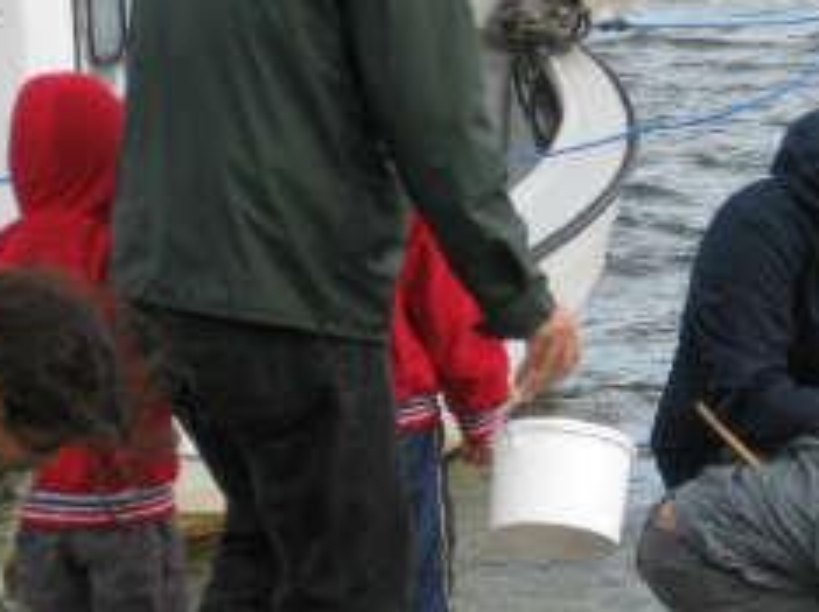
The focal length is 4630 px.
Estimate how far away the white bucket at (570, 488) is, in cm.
751.7
